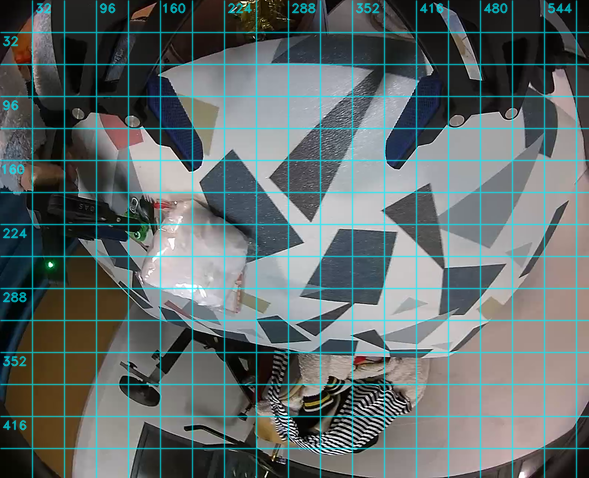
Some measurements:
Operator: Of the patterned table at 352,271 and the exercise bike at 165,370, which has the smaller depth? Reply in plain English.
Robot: Weighing the patterned table at 352,271 against the exercise bike at 165,370 for camera distance, the nearer is the patterned table.
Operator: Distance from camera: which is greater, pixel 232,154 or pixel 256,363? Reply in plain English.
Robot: Measured from the camera, the farther of pixel 232,154 and pixel 256,363 is pixel 256,363.
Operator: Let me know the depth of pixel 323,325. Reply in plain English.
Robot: The distance from the camera to pixel 323,325 is 39 centimetres.
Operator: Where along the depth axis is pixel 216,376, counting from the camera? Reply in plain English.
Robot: Along the camera's viewing axis, pixel 216,376 is 110 centimetres out.
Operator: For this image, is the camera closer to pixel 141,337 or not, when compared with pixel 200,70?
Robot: No.
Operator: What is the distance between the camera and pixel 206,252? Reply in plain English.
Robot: Pixel 206,252 has a depth from the camera of 22 centimetres.
